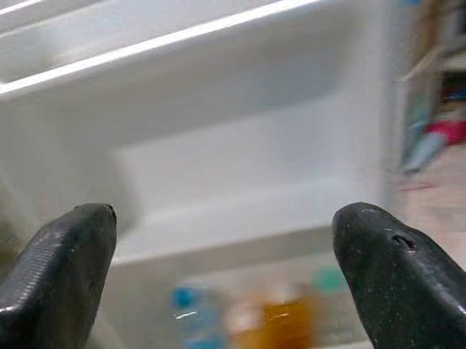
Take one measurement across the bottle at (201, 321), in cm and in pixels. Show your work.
Physical span: about 6.8 cm
Opposite edges: (178, 326), (220, 317)
Span in pixels = sqrt((220 - 178)^2 + (326 - 317)^2) = 43 px
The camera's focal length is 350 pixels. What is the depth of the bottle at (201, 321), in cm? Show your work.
Distance = focal length * physical span / span in pixels = 350 * 6.8 / 43 = 55.3 cm
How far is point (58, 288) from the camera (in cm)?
6.4
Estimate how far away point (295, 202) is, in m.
0.39
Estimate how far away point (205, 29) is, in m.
0.26
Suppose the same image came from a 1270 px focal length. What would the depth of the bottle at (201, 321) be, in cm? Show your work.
Distance = focal length * physical span / span in pixels = 1270 * 6.8 / 43 = 200.8 cm
